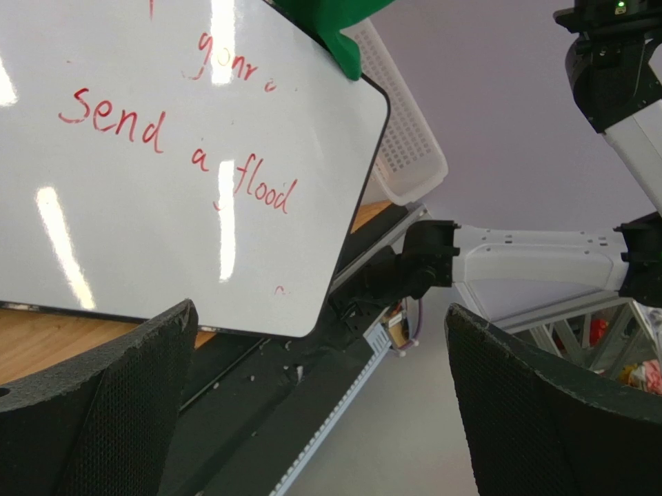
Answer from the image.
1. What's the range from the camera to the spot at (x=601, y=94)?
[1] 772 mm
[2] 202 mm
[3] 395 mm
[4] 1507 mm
[3]
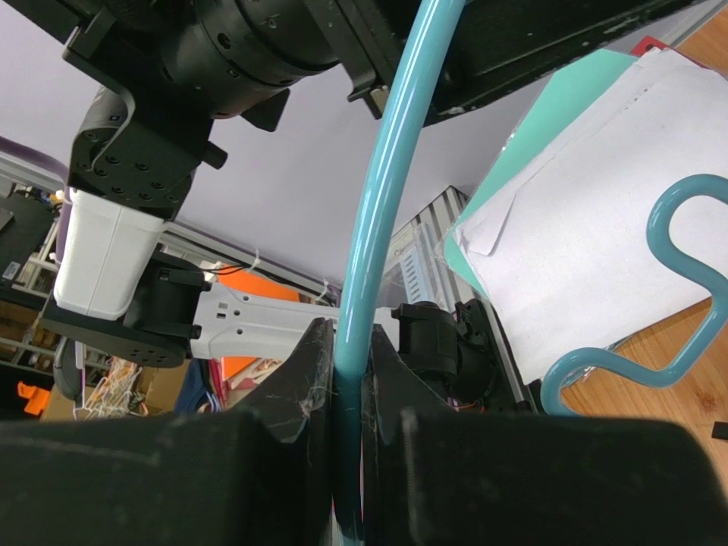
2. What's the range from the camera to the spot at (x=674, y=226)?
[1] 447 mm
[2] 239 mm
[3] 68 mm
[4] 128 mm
[1]
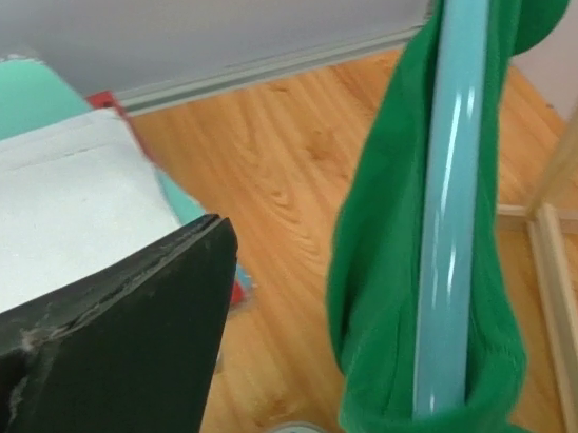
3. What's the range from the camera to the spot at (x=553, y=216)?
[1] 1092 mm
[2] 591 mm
[2]
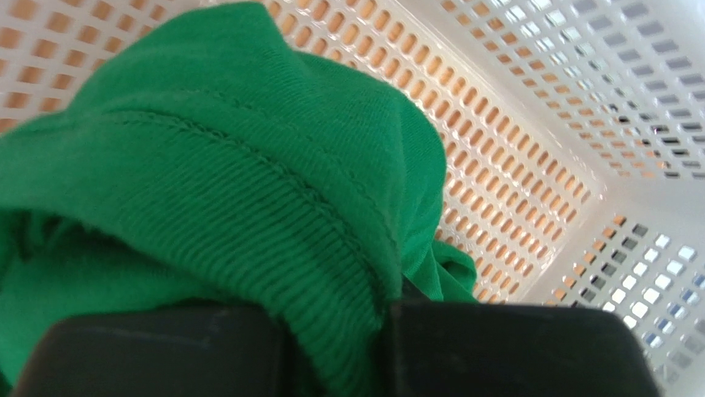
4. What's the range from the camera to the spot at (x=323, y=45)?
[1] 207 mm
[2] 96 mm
[1]
